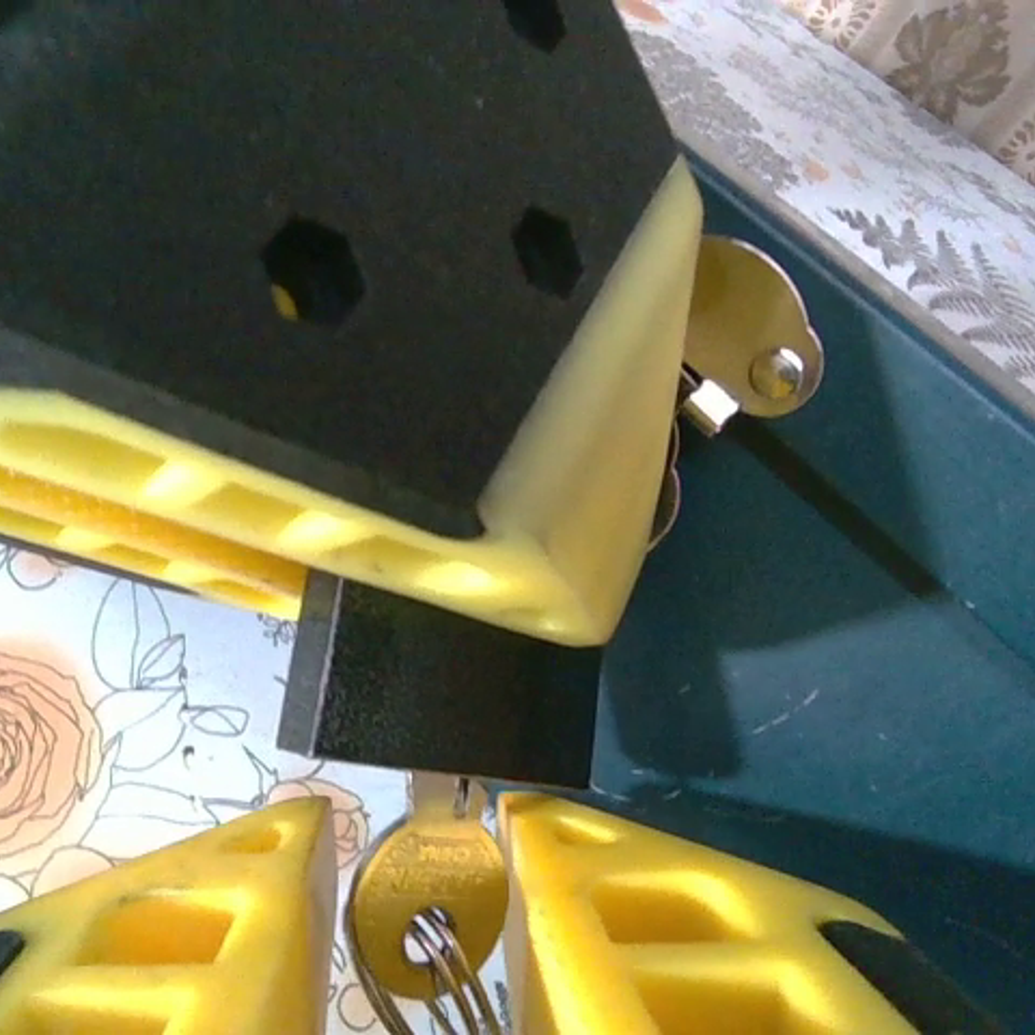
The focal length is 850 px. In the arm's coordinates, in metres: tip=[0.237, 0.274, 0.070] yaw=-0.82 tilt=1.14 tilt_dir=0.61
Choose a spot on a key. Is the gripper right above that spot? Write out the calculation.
Key: pixel (410, 923)
Spot straight below the gripper: (418, 837)
Error right in the picture: about -0.002 m
Error up in the picture: about -0.010 m
Picture right, in the arm's axes = (cos(yaw), sin(yaw)) = (cos(-0.82), sin(-0.82)) = (0.682, -0.731)
Picture up, in the arm's axes = (-sin(yaw), cos(yaw)) = (0.731, 0.682)
Move = error right * picture right + error up * picture up = -0.002 * (0.682, -0.731) + (-0.010) * (0.731, 0.682) = (-0.009, -0.005) m
Goal = tip + move = (0.237, 0.274) + (-0.009, -0.005) = (0.228, 0.269) m
Length of the move = sqrt((-0.009)^2 + (-0.005)^2) = 0.010 m
Lined up (within 0.02 m)? 0.010 < 0.02, so yes
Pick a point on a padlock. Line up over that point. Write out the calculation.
Padlock: pixel (432, 695)
Spot straight below the gripper: (418, 837)
Error right in the picture: about -0.009 m
Error up in the picture: about 0.001 m
Picture right, in the arm's axes = (cos(yaw), sin(yaw)) = (cos(-0.82), sin(-0.82)) = (0.682, -0.731)
Picture up, in the arm's axes = (-sin(yaw), cos(yaw)) = (0.731, 0.682)
Move = error right * picture right + error up * picture up = -0.009 * (0.682, -0.731) + 0.001 * (0.731, 0.682) = (-0.005, 0.007) m
Goal = tip + move = (0.237, 0.274) + (-0.005, 0.007) = (0.232, 0.281) m
Length of the move = sqrt((-0.005)^2 + 0.007^2) = 0.009 m
Lined up to begin with (within 0.02 m)? 0.009 < 0.02, so yes
